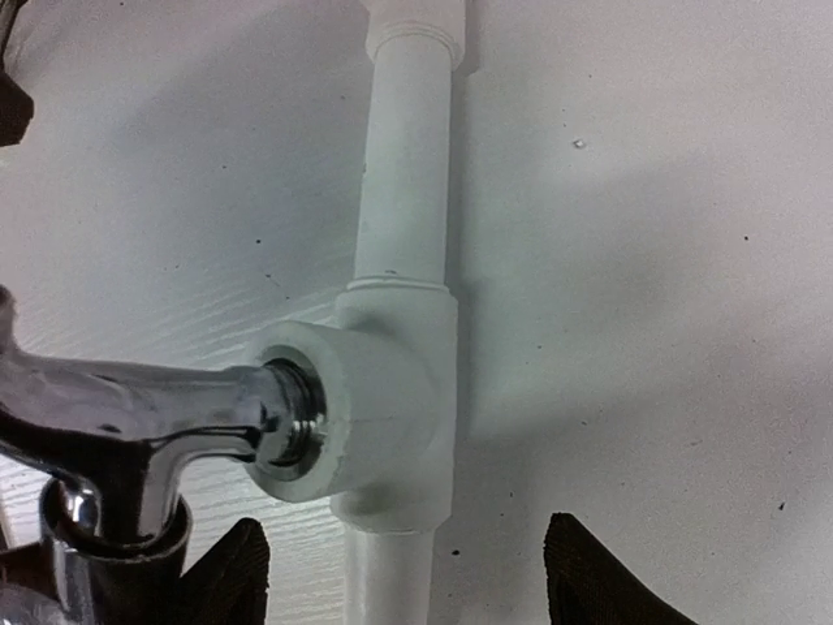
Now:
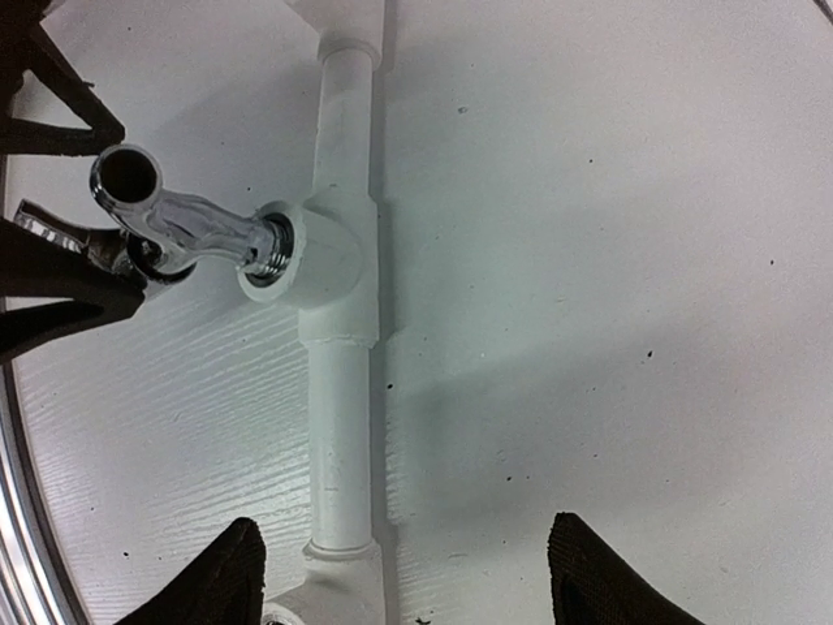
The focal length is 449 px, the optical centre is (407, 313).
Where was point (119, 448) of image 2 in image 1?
hidden
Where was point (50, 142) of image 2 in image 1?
moved
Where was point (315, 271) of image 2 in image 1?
[364, 463]
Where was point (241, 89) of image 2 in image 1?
[252, 86]
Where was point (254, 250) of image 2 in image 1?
[254, 440]
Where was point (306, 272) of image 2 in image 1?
[349, 474]
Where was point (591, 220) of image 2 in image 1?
[744, 328]
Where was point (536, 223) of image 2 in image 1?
[678, 330]
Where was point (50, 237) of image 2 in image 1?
moved
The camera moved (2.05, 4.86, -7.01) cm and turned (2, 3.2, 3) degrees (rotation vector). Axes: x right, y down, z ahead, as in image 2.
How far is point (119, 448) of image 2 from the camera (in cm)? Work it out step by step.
In image 1: hidden, so can't triangulate
Depth by eye ≈ 20.7 cm
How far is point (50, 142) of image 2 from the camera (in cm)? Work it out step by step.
In image 1: it moved, so can't triangulate
Depth by eye ≈ 14.8 cm
